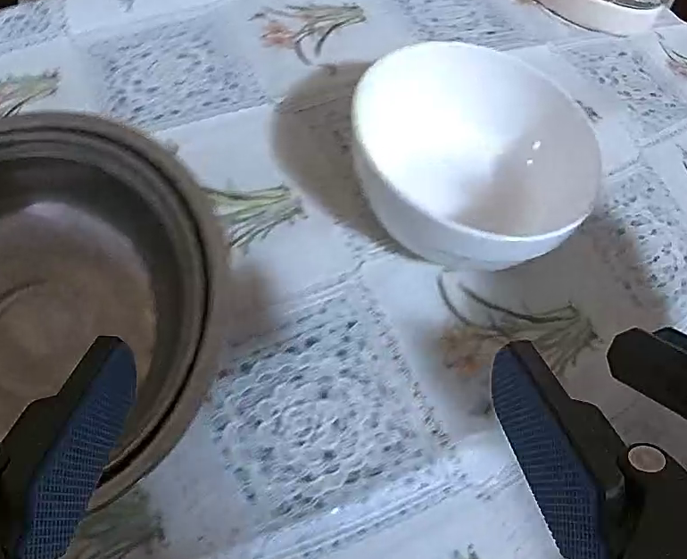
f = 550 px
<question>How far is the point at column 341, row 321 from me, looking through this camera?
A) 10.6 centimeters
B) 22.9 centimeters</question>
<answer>B)</answer>
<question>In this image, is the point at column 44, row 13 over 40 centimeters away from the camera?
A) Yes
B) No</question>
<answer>B)</answer>
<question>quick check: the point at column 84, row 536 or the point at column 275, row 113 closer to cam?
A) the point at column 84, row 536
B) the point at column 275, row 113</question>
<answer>A)</answer>
